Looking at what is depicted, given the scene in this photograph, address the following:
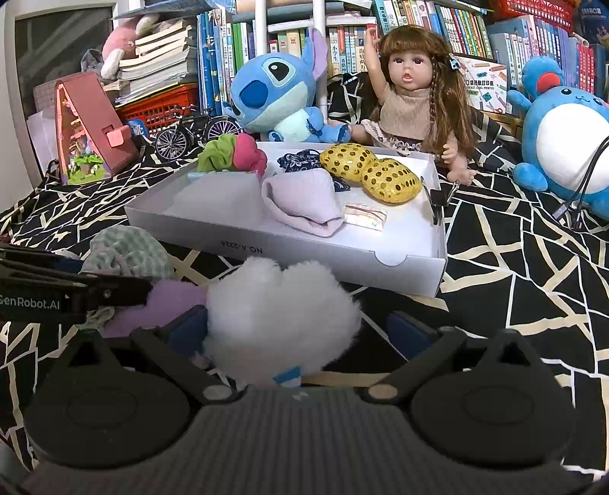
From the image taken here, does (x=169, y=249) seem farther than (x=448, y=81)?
No

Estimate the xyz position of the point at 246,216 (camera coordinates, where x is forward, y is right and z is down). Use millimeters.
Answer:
(228, -44, -21)

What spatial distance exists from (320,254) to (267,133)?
32.0cm

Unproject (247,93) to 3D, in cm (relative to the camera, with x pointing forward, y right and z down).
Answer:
(37.0, -7.8, -21.8)

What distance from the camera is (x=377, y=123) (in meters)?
0.429

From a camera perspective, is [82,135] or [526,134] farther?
[82,135]

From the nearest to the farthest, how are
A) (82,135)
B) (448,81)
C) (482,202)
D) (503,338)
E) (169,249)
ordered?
1. (503,338)
2. (169,249)
3. (482,202)
4. (448,81)
5. (82,135)

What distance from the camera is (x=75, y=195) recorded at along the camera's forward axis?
1.375 feet

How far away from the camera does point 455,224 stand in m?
0.252

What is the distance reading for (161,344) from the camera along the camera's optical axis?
0.074 m

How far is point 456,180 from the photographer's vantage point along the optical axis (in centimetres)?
32.7

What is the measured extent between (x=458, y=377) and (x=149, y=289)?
17.6 cm

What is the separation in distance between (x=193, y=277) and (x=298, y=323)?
12.9 centimetres

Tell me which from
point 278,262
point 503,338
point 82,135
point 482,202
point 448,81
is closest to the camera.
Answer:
point 503,338

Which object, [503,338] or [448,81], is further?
[448,81]

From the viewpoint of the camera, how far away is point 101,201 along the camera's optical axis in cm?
36.4

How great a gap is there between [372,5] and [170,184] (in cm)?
46.8

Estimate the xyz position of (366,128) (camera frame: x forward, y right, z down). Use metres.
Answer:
(0.425, 0.106, -0.183)

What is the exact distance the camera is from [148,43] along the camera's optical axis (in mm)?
451

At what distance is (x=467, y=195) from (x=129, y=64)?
2.218 ft

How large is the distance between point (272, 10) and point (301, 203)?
43.7cm

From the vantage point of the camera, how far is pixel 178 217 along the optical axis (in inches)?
8.88

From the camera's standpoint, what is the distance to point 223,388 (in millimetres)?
58
